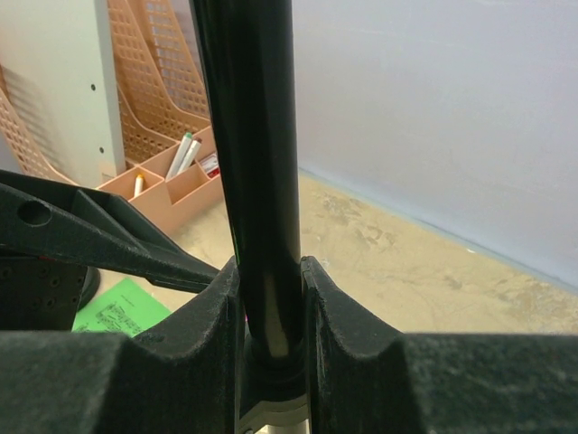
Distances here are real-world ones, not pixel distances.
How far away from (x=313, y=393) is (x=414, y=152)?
50.7 centimetres

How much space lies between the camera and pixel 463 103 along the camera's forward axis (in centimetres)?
48.2

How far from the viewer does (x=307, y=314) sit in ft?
0.379

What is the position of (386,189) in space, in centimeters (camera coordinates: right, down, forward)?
(15.2, -4.3, 61.7)

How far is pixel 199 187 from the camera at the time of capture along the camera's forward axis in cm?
61.1

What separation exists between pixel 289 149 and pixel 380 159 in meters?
0.537

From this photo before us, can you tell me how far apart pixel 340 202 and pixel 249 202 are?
0.536 meters

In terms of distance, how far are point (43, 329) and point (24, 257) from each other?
38 millimetres

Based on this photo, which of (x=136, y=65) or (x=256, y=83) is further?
(x=136, y=65)

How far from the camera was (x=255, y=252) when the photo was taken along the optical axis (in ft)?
0.329

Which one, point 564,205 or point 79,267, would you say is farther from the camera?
point 564,205

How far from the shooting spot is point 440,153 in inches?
20.95

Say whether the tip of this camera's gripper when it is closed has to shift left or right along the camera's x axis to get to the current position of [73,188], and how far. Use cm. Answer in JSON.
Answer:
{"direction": "left", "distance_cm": 8.7}

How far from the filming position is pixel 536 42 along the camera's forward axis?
406 mm

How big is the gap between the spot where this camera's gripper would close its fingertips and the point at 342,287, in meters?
0.355

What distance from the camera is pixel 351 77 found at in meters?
0.565

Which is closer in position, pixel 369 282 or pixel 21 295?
pixel 21 295

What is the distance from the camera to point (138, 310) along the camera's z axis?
0.472 metres

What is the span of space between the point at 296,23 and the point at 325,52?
64 millimetres

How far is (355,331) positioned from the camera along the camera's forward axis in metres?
0.078

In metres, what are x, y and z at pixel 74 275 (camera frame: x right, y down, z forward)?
(-0.101, 0.027, 0.180)

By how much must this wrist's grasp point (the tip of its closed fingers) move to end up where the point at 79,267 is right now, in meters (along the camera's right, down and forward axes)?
(-0.093, 0.006, 0.032)

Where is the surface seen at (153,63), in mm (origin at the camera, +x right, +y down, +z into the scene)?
(-250, -282, 716)

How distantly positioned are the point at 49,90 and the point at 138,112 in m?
0.227

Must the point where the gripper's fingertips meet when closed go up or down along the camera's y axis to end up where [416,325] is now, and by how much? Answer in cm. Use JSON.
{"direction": "down", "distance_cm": 10.5}

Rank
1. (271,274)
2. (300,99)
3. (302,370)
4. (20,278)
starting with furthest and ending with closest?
(300,99) → (20,278) → (302,370) → (271,274)

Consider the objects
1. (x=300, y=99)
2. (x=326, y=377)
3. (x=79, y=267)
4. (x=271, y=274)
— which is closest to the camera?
(x=326, y=377)
